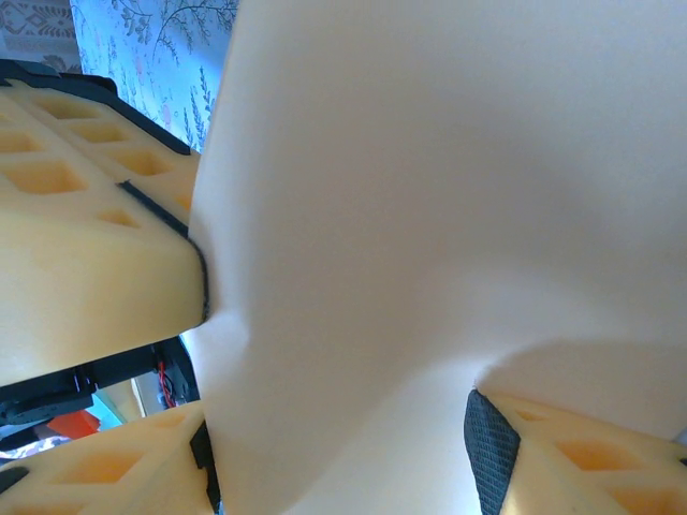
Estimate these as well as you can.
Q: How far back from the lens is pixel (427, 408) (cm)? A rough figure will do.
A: 9
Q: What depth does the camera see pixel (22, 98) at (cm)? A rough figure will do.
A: 9
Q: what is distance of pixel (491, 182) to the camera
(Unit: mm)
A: 72
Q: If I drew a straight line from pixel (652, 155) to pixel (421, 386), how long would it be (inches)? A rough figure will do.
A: 2
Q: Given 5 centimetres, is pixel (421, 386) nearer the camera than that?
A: nope
